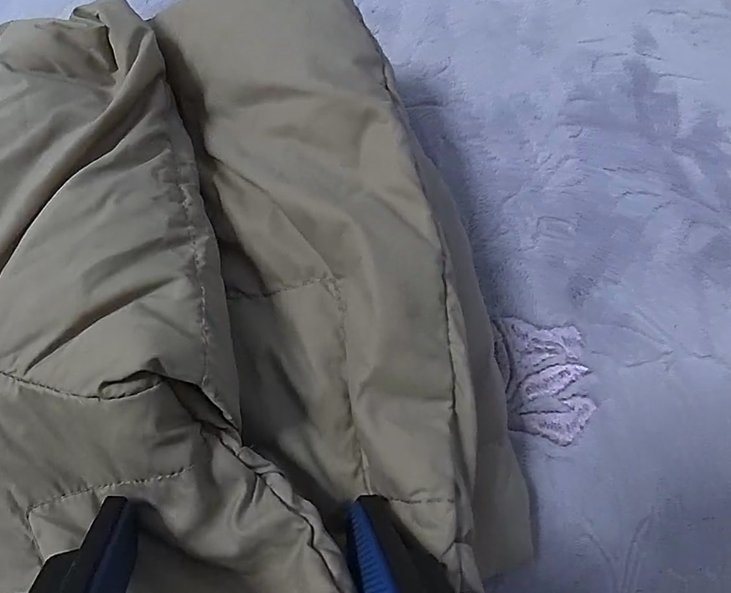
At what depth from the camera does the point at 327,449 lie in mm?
122

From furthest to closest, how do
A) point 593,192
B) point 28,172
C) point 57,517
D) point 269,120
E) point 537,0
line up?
point 537,0 → point 593,192 → point 269,120 → point 28,172 → point 57,517

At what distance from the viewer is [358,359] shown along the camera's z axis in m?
0.122

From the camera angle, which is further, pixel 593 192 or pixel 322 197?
pixel 593 192

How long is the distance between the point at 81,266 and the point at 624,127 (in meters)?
0.219

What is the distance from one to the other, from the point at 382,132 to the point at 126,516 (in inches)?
4.61

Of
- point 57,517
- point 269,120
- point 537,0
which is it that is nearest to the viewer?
point 57,517

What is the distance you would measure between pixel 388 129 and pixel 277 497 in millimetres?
100

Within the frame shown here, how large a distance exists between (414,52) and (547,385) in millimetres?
162

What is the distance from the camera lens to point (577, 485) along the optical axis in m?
0.164

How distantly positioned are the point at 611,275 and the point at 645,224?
2.9cm

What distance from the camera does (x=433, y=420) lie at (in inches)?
4.57

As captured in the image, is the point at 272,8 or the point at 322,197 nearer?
the point at 322,197

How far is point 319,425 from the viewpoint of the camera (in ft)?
0.409

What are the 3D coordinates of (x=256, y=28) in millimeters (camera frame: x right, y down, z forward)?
(-31, -91, 153)

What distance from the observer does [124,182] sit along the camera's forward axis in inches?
4.81

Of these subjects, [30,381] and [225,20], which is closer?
[30,381]

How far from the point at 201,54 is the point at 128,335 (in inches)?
4.08

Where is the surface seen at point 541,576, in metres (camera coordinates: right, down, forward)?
(0.067, 0.093, 0.155)

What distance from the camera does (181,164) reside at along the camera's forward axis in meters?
0.136

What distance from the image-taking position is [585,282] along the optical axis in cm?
18.6

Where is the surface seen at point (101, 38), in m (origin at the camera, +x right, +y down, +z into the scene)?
(-0.081, -0.092, 0.142)

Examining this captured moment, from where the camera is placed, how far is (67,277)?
0.107 meters
